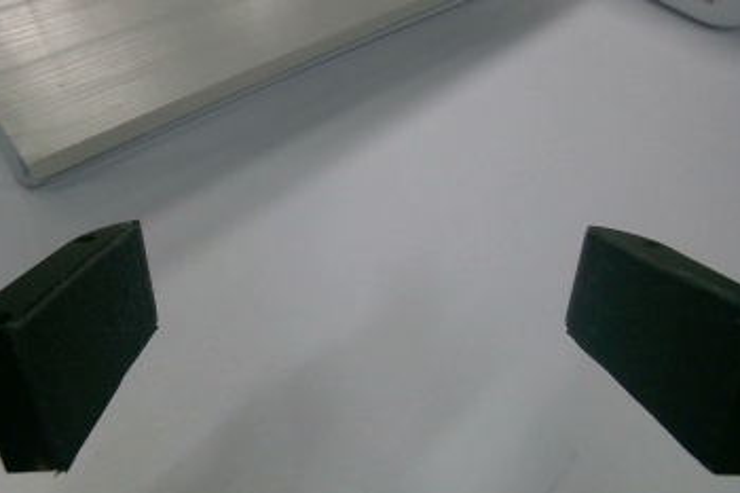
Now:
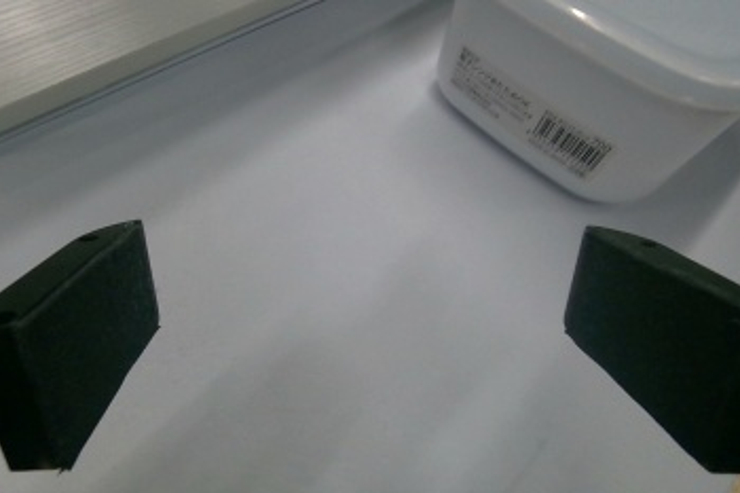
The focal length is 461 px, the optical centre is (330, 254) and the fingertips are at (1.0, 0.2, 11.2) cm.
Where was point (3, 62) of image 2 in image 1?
[80, 103]
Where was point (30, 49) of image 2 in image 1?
[103, 92]
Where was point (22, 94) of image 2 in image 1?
[96, 130]
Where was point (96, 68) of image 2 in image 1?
[161, 108]
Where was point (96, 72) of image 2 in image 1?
[160, 112]
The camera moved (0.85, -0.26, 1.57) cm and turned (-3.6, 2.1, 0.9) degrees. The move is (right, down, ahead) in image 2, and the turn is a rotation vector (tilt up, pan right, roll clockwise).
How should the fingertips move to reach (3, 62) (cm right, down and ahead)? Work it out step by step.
Same point in image 1: (80, 103)
Lens distortion: small
With the camera's turn undone = (80, 103) rotated by (3.6, -2.1, -0.9) degrees = (49, 71)
Disparity in x = 49 − 3 = 46 px
Pixels from centre = 49 − 330 = -281 px
Depth = (focal length × move right − pixels from centre × move ahead) / disparity = (461 × 0.85 − (-281) × 1.57) / 46 = (391.85 − (-441.17)) / 46 = 833.02 / 46 = 18.1 cm
Right of the camera ≈ -13.0 cm
Down from the camera ≈ -7.6 cm
From the fingertips = (right, down, depth) − fingertips = (-13.0, -7.6, 18.1) − (1.0, 0.2, 11.2) = (-14.0, -7.8, 6.9) cm
Between the fingers? no
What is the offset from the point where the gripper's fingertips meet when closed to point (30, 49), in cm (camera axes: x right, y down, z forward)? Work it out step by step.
Same point in image 1: (103, 92)
Lens distortion: small
With the camera's turn undone = (103, 92) rotated by (3.6, -2.1, -0.9) degrees = (73, 59)
Disparity in x = 73 − 30 = 43 px
Pixels from centre = 73 − 330 = -257 px
Depth = (focal length × move right − pixels from centre × move ahead) / disparity = (461 × 0.85 − (-257) × 1.57) / 43 = (391.85 − (-403.49)) / 43 = 795.34 / 43 = 18.5 cm
Right of the camera ≈ -12.2 cm
Down from the camera ≈ -8.3 cm
From the fingertips = (right, down, depth) − fingertips = (-12.2, -8.3, 18.5) − (1.0, 0.2, 11.2) = (-13.2, -8.5, 7.3) cm
Between the fingers? no
